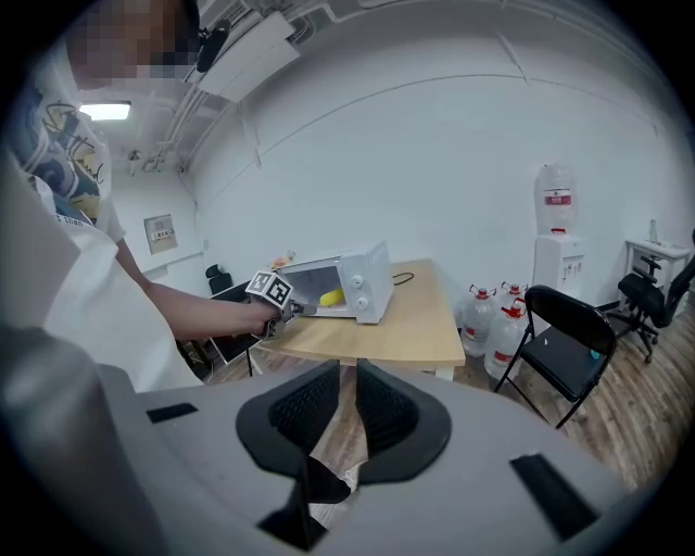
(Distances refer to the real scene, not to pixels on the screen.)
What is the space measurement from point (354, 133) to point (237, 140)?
4.937 feet

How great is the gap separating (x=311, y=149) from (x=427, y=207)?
1.092 metres

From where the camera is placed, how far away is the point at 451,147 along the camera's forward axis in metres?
0.869

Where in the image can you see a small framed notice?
[161, 232]

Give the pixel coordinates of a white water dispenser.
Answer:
(557,239)

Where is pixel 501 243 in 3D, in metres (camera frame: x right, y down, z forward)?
(1.116, -0.248, 0.938)

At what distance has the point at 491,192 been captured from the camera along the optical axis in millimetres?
868

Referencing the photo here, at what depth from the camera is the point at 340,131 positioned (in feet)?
3.540

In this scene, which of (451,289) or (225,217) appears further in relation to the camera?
(225,217)

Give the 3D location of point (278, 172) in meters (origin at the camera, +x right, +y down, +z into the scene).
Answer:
(-0.679, -1.023, 1.362)

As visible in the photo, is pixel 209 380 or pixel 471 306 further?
pixel 209 380

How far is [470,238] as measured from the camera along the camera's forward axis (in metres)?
1.013

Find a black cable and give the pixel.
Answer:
(405,280)

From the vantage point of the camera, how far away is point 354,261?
491 mm

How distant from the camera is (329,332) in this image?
1.886 feet

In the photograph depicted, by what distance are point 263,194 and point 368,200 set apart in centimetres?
111.6

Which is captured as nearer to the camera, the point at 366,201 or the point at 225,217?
the point at 366,201

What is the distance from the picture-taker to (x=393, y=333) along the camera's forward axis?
1.596ft

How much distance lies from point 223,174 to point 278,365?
241.4cm

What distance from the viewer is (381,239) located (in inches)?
48.91

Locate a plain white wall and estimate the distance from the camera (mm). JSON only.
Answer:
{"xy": [466, 142], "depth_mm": 817}
